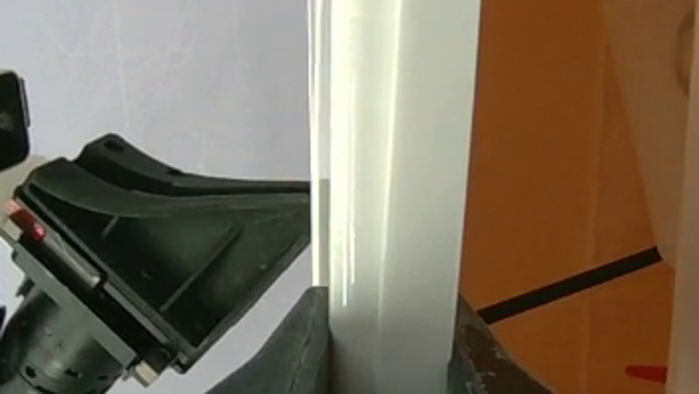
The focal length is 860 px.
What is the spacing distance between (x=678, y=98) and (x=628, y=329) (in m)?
0.107

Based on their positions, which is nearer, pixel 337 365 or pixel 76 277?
pixel 337 365

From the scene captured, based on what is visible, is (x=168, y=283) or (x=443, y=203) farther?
(x=168, y=283)

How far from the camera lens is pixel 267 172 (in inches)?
31.43

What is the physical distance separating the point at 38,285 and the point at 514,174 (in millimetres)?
197

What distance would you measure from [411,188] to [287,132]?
2.287ft

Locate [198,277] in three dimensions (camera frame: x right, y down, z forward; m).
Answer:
(-0.060, 0.033, 0.351)

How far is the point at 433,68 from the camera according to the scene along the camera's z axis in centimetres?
10.1

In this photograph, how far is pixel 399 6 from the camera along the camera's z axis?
0.324 ft

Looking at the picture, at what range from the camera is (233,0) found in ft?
2.503

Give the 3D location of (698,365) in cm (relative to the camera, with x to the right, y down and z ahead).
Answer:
(5.4, 2.6, 13.0)

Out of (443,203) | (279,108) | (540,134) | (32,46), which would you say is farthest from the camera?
(279,108)

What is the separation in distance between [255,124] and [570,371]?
0.496 meters

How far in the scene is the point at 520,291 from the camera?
34.4cm

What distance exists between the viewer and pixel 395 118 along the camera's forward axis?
0.102 metres

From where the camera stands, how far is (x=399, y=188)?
0.104 metres

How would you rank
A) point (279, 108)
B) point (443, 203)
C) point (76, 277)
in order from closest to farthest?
1. point (443, 203)
2. point (76, 277)
3. point (279, 108)

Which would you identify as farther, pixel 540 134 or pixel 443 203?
pixel 540 134

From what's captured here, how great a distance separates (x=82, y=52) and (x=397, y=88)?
0.687m

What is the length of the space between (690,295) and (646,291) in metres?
0.221

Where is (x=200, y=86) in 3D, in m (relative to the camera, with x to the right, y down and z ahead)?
(-0.131, -0.097, 0.769)

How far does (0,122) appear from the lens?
38.2cm

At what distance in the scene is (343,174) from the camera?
0.348 feet
